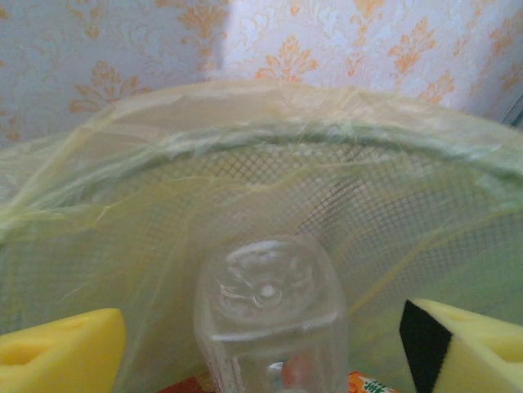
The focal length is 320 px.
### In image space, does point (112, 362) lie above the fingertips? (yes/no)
No

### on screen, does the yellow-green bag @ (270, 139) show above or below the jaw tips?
Above

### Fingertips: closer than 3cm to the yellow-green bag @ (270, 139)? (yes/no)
No

